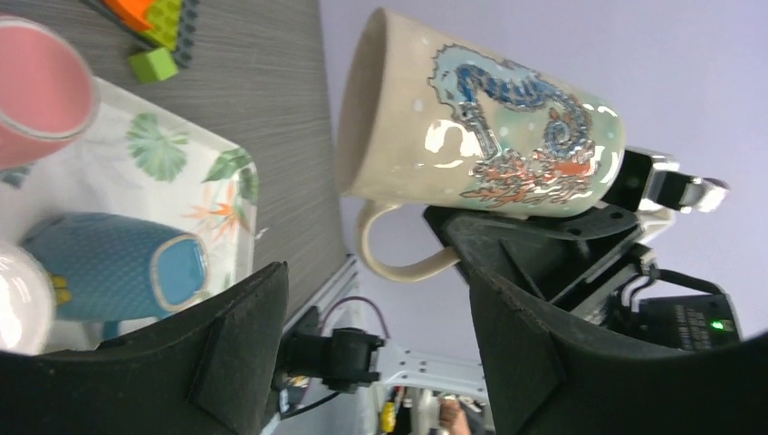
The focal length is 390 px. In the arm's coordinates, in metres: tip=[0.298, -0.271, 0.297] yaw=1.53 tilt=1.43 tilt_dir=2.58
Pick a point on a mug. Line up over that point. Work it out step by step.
Mug: pixel (49, 92)
Where the gripper would land: (47, 269)
Gap right in the image ≈ -0.018 m
Gap up in the image ≈ 0.086 m
Image right, in the arm's axes = (cos(yaw), sin(yaw)) = (cos(1.53), sin(1.53)) = (0.041, 0.999)
Image up, in the arm's axes = (-sin(yaw), cos(yaw)) = (-0.999, 0.041)
Move = gap right · image right + gap up · image up = -0.018 · (0.041, 0.999) + 0.086 · (-0.999, 0.041) = (-0.087, -0.014) m
Goal = tip + move = (0.298, -0.271) + (-0.087, -0.014) = (0.211, -0.285) m
Length of the move = √((-0.087)² + (-0.014)²) = 0.088 m
Lined up already (within 0.02 m)? 0.088 ≥ 0.02, so no
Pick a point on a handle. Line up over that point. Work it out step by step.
Handle: pixel (419, 271)
Where the gripper would land: (47, 269)
Gap right in the image ≈ 0.077 m
Gap up in the image ≈ 0.001 m
Image right, in the arm's axes = (cos(yaw), sin(yaw)) = (cos(1.53), sin(1.53)) = (0.041, 0.999)
Image up, in the arm's axes = (-sin(yaw), cos(yaw)) = (-0.999, 0.041)
Move = gap right · image right + gap up · image up = 0.077 · (0.041, 0.999) + 0.001 · (-0.999, 0.041) = (0.002, 0.077) m
Goal = tip + move = (0.298, -0.271) + (0.002, 0.077) = (0.300, -0.194) m
Length of the move = √(0.002² + 0.077²) = 0.077 m
Lined up already (within 0.02 m)? 0.077 ≥ 0.02, so no
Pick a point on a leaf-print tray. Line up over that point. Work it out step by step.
Leaf-print tray: pixel (150, 168)
Where the gripper would land: (47, 269)
Gap right in the image ≈ 0.136 m
Gap up in the image ≈ 0.100 m
Image right, in the arm's axes = (cos(yaw), sin(yaw)) = (cos(1.53), sin(1.53)) = (0.041, 0.999)
Image up, in the arm's axes = (-sin(yaw), cos(yaw)) = (-0.999, 0.041)
Move = gap right · image right + gap up · image up = 0.136 · (0.041, 0.999) + 0.100 · (-0.999, 0.041) = (-0.094, 0.140) m
Goal = tip + move = (0.298, -0.271) + (-0.094, 0.140) = (0.204, -0.131) m
Length of the move = √((-0.094)² + 0.140²) = 0.169 m
Lined up already (within 0.02 m)? 0.169 ≥ 0.02, so no
